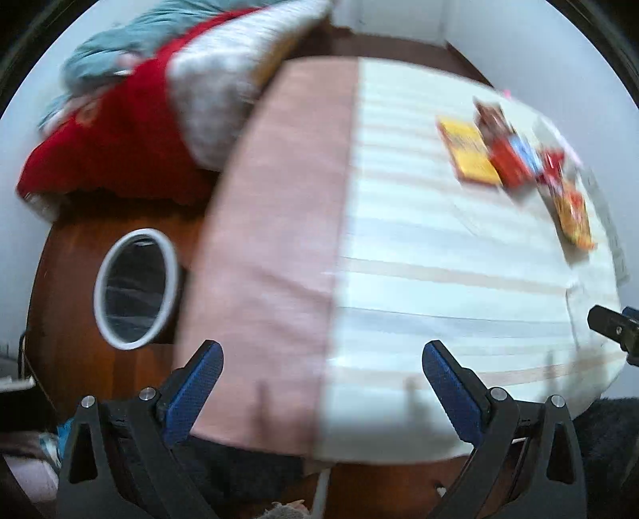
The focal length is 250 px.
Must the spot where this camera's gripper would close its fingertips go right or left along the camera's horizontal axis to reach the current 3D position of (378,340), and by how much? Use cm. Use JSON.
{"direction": "right", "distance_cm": 4.1}

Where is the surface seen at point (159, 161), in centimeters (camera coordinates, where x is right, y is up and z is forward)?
(-43.5, 29.4, 50.1)

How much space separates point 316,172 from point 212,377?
201 millimetres

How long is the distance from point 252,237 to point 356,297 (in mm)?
102

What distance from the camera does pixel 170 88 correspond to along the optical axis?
0.353m

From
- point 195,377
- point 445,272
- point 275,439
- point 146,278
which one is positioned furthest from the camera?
point 146,278

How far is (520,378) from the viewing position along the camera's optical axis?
0.149 m

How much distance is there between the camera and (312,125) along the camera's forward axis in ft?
0.838

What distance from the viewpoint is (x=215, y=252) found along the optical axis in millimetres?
204

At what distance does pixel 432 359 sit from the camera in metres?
0.097

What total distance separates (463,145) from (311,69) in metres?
0.294

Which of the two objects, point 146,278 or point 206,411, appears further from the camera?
point 146,278

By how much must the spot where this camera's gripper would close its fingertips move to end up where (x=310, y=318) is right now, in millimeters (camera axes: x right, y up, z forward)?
(-8, -1, 49)

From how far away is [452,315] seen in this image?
0.173 meters

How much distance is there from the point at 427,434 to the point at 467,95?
0.494 m

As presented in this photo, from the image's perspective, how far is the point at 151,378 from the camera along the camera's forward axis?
0.562 metres

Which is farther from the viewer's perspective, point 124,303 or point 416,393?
point 124,303

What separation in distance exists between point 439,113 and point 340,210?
23.2cm

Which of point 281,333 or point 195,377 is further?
point 281,333

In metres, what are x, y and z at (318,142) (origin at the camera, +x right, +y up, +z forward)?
(-0.004, 0.141, 0.243)

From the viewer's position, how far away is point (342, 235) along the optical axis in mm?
201

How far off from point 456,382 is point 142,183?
88.0 centimetres

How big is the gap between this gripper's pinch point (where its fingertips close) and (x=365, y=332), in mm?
55

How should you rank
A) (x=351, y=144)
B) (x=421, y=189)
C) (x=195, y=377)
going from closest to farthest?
1. (x=195, y=377)
2. (x=421, y=189)
3. (x=351, y=144)

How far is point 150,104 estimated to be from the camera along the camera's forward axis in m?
0.364

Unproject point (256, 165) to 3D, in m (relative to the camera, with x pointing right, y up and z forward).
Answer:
(-0.070, 0.113, 0.237)

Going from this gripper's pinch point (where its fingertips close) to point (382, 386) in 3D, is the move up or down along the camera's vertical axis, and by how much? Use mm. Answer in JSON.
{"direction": "down", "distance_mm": 49}
